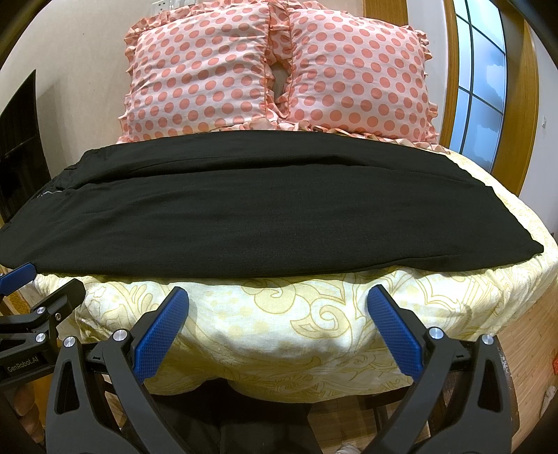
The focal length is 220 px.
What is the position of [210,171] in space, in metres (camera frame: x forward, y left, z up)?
(0.245, 0.083, 0.068)

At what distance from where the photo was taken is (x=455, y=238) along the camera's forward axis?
13.5cm

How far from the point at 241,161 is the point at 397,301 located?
21.9cm

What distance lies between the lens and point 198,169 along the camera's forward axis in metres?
0.247

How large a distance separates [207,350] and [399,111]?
1.795 ft

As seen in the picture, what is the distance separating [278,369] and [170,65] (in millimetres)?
632

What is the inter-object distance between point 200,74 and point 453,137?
917mm

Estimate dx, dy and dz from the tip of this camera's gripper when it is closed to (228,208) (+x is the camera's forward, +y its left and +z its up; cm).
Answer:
(4.5, 4.2, 5.2)

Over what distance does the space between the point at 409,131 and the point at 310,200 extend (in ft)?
1.394

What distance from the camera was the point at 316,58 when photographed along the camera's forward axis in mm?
377

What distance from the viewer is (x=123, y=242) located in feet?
0.447

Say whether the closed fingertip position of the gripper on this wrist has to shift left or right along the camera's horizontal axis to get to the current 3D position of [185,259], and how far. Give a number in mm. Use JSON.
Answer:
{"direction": "left", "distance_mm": 58}

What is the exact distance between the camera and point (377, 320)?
9.0cm

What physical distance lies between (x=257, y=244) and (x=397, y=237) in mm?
97

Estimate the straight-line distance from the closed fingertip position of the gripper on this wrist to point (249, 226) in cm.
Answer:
4.7

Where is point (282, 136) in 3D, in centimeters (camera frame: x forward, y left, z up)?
(31.1, -0.6, 14.0)

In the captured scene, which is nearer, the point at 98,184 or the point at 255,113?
the point at 98,184

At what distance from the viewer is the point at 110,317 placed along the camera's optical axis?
0.093 metres

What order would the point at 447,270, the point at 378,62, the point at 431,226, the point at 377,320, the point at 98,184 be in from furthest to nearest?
1. the point at 378,62
2. the point at 98,184
3. the point at 431,226
4. the point at 447,270
5. the point at 377,320

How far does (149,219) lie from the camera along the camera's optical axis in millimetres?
161

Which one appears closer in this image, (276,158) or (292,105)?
(276,158)

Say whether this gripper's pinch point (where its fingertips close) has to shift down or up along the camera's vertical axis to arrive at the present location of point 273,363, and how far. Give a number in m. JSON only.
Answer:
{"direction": "down", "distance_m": 0.034}

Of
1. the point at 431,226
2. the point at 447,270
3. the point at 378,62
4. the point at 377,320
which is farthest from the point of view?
the point at 378,62

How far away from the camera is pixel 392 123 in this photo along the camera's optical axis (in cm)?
40.7

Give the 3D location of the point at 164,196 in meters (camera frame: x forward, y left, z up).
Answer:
(0.189, 0.112, 0.031)

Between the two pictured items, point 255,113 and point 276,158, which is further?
point 255,113

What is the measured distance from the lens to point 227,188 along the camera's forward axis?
0.662 ft
